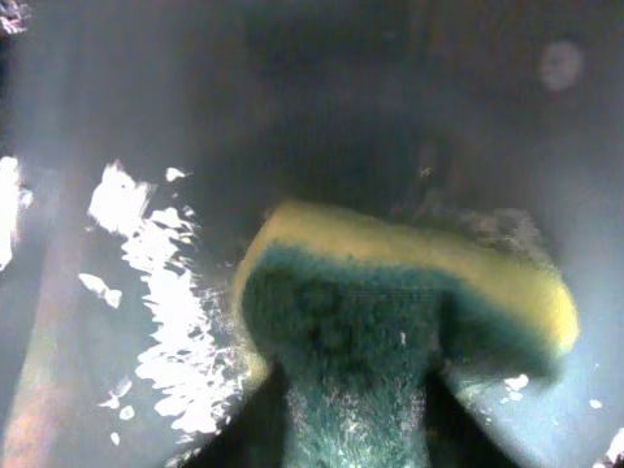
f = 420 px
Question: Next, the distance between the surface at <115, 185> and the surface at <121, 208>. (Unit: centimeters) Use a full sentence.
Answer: Going straight from the surface at <115, 185> to the surface at <121, 208> covers 0.5cm.

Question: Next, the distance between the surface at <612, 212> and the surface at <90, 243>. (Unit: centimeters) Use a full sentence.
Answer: Going straight from the surface at <612, 212> to the surface at <90, 243> covers 10.9cm.

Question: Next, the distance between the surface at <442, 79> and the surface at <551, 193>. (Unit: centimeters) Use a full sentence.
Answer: Going straight from the surface at <442, 79> to the surface at <551, 193> covers 3.3cm.

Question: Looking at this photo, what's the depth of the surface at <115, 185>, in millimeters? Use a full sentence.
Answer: The surface at <115, 185> is at a depth of 85mm.

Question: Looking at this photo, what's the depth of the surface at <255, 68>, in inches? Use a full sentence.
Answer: The camera is separated from the surface at <255, 68> by 3.0in.

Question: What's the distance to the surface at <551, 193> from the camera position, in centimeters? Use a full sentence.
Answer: The surface at <551, 193> sits 8.3cm from the camera.

